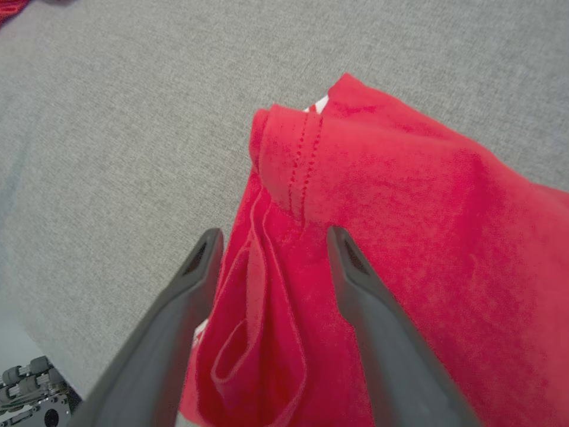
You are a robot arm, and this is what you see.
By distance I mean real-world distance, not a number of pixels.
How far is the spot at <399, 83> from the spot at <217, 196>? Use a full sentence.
The actual distance between the spot at <399, 83> and the spot at <217, 196> is close to 0.115 m.
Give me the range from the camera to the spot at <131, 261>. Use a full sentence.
The spot at <131, 261> has a depth from the camera of 0.168 m.
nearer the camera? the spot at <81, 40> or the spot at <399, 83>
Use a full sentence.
When the spot at <81, 40> and the spot at <399, 83> are compared by distance to the camera, the closer is the spot at <399, 83>.
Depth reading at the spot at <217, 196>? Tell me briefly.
The spot at <217, 196> sits 0.163 m from the camera.
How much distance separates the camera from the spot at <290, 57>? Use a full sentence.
Measured from the camera, the spot at <290, 57> is 0.175 m away.
